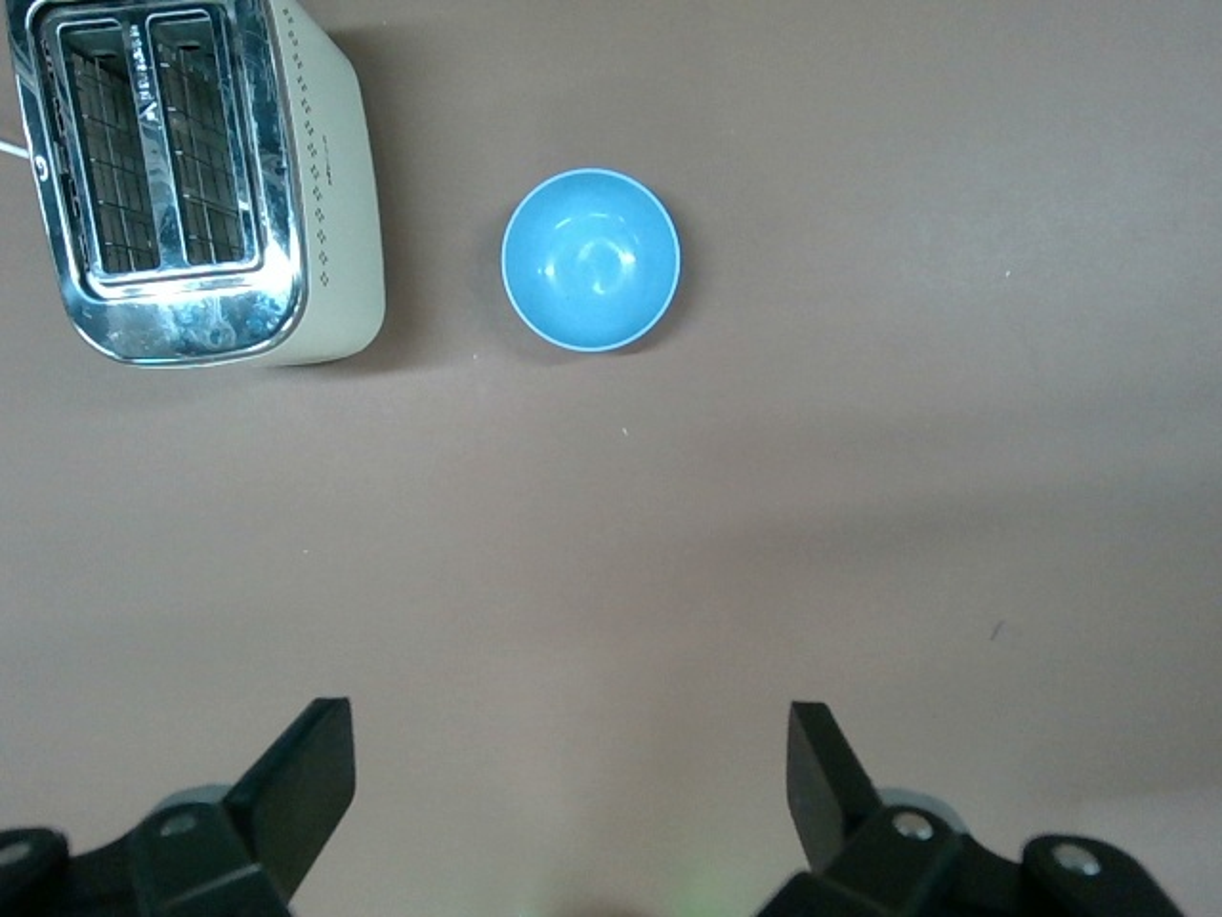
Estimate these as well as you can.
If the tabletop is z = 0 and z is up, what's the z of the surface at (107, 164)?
Its height is 15.0 cm.
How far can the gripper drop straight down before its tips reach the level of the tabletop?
The drop is 46.4 cm.
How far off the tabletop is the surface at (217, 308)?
It's 17.4 cm up.
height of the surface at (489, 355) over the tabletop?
It's 0.0 cm up.
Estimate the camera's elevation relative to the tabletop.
The camera is at 61.8 cm.
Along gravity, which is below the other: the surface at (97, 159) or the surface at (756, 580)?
It's the surface at (756, 580).
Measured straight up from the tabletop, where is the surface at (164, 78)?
It's 15.9 cm up.
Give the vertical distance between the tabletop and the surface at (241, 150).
Its height is 16.6 cm.
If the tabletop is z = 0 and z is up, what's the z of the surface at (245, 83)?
Its height is 16.8 cm.
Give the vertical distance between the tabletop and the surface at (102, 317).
It's 17.2 cm up.
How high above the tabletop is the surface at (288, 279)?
Its height is 17.1 cm.
